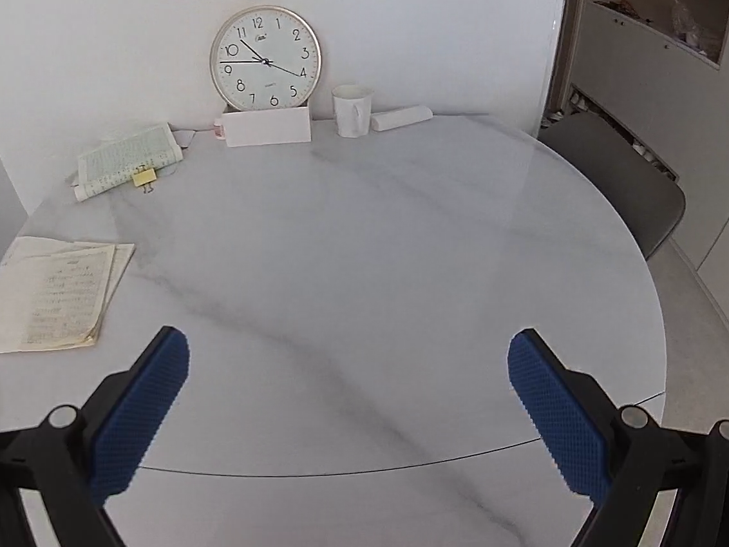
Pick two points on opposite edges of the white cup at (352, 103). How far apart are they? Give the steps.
Real size ≈ 12.3 cm
Edge pixels: (352, 84), (352, 138)
Size in pixels = 138 − 84 = 54 px
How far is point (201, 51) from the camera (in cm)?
79.1
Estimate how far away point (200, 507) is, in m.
0.320
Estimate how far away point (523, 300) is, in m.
0.519
